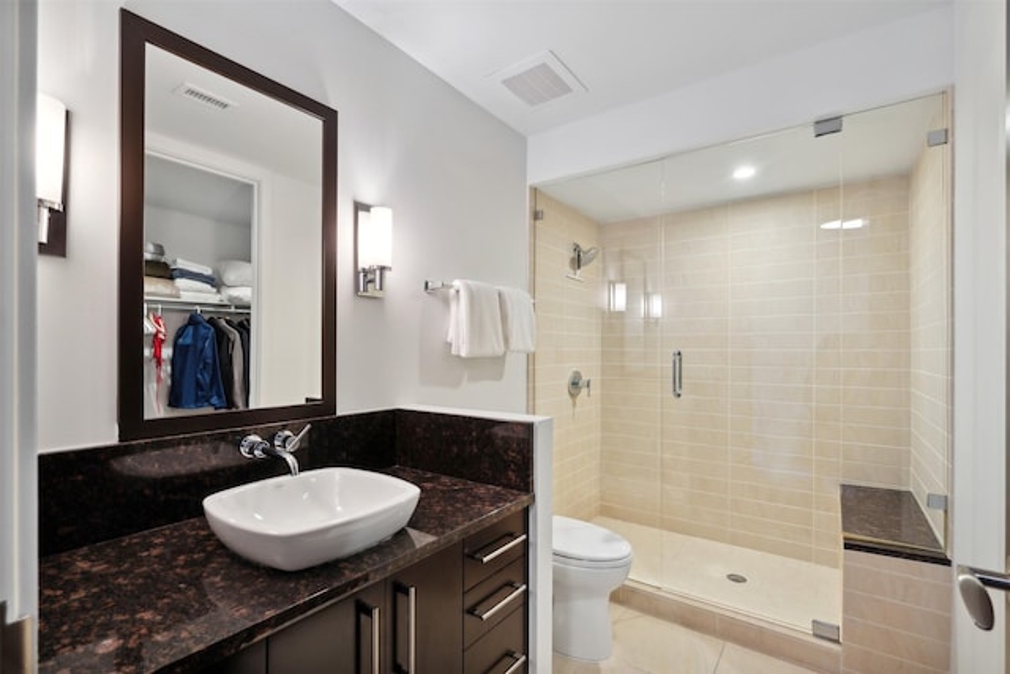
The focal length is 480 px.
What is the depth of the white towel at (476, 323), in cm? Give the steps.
Opposite edges: (476, 281), (476, 358)
Actual span ≈ 34.2 cm
Span in pixels = 358 - 281 = 77 px
Depth = focal length · actual span / span in pixels = 480 · 34.2 / 77 = 213.2 cm
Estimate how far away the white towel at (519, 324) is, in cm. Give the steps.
Opposite edges: (514, 288), (522, 353)
Actual span ≈ 32.7 cm
Span in pixels = √((522 - 514)² + (353 - 288)²) = 65 px
Depth = focal length · actual span / span in pixels = 480 · 32.7 / 65 = 241.5 cm
